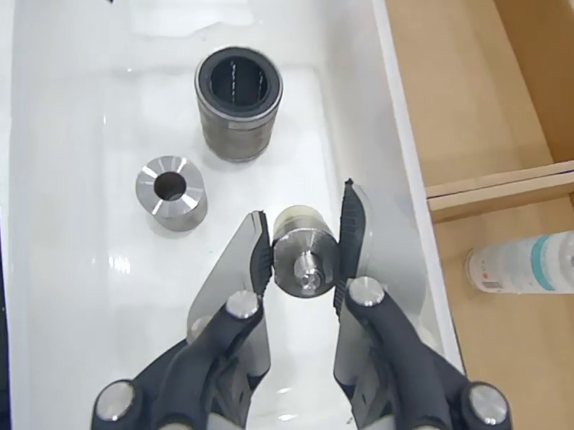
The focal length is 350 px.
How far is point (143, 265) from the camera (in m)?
0.233
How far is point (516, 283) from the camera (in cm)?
23.7
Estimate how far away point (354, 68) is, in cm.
23.7
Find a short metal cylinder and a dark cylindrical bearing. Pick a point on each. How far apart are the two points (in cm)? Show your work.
Short metal cylinder: at (170, 183), depth: about 20.7 cm
Dark cylindrical bearing: at (237, 83), depth: about 22.0 cm
Gap across the image: about 7.5 cm
Depth gap = 22.0 - 20.7 = 1.3 cm
Distance = sqrt(gap across the image^2 + depth gap^2) = sqrt(7.5^2 + 1.3^2) = 7.6 cm
